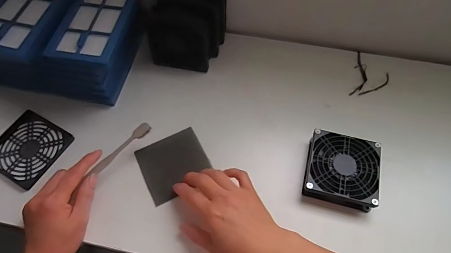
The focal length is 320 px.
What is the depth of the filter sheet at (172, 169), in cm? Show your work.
Edges: (143, 179), (204, 152)
True size ≈ 9.6 cm
Apparent size = √((204 - 143)² + (179 - 152)²) = 67 px
Depth = focal length × true size / apparent size = 320 × 9.6 / 67 = 45.9 cm
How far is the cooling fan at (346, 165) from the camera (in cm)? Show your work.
Edges: (306, 162), (380, 179)
True size ≈ 10.4 cm
Apparent size = √((380 - 306)² + (179 - 162)²) = 76 px
Depth = focal length × true size / apparent size = 320 × 10.4 / 76 = 43.8 cm
